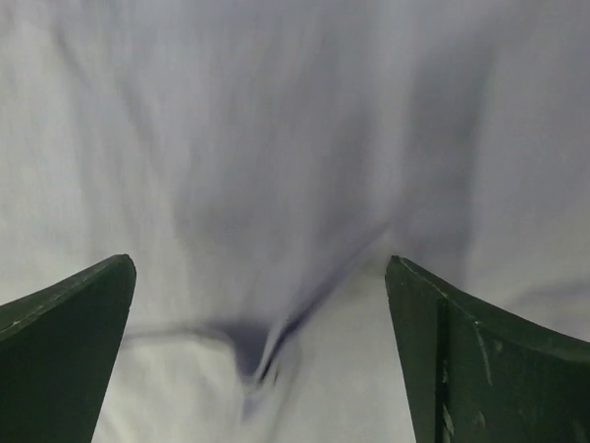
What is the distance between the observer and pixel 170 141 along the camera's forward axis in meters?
0.16

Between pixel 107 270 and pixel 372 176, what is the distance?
9.6 cm

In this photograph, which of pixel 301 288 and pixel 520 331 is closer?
pixel 520 331

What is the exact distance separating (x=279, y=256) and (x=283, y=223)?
1.4cm

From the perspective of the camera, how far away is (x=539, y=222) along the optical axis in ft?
0.50

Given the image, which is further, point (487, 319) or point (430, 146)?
point (430, 146)

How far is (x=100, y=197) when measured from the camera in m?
0.17

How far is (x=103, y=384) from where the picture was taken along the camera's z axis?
12.3cm

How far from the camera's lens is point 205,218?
0.17m

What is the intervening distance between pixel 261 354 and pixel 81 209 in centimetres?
9.9

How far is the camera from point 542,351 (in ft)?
0.23

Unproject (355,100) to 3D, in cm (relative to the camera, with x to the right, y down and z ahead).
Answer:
(2.2, -4.3, 15.1)

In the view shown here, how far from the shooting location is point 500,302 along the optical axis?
6.29 inches

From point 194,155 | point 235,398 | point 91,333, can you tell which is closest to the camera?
point 91,333

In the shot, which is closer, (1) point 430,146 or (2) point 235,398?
(1) point 430,146

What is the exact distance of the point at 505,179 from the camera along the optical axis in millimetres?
150

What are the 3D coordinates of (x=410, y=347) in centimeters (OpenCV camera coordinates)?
(3.3, 3.6, 12.2)

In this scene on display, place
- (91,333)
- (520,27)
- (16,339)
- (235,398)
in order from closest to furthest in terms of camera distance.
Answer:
(16,339) → (91,333) → (520,27) → (235,398)

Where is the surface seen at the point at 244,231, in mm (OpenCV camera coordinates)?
(-20, 4, 168)

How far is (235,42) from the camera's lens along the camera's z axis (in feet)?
0.50

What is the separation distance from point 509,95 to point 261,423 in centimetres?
16.4

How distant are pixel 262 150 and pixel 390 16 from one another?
6.4 cm
